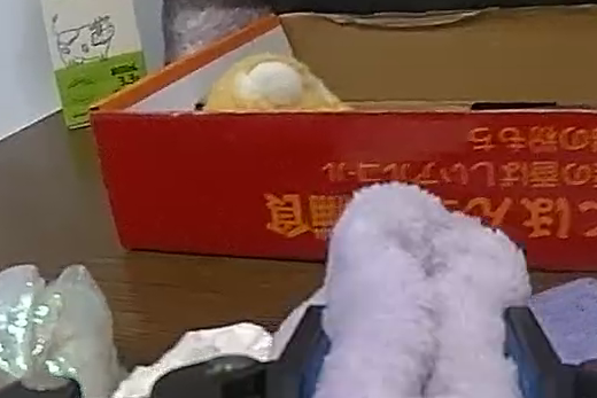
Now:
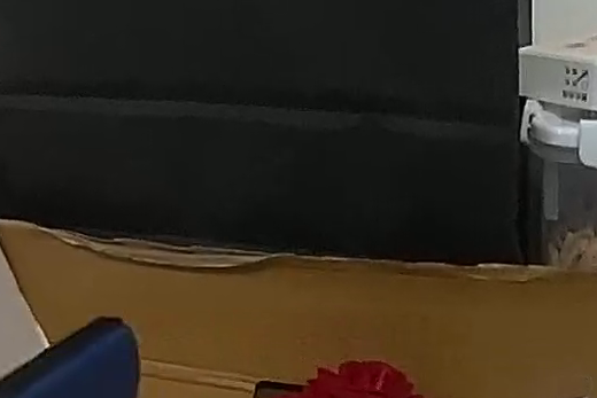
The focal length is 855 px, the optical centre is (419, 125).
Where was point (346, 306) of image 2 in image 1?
[531, 40]
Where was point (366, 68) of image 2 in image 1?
out of view
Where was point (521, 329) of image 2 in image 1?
out of view
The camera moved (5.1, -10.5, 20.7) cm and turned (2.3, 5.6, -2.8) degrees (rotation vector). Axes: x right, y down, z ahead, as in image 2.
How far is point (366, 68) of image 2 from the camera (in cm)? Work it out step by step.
In image 1: out of view, so can't triangulate
Depth by eye ≈ 33.5 cm
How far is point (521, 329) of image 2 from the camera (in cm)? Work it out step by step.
In image 1: out of view, so can't triangulate
Depth by eye ≈ 33.2 cm
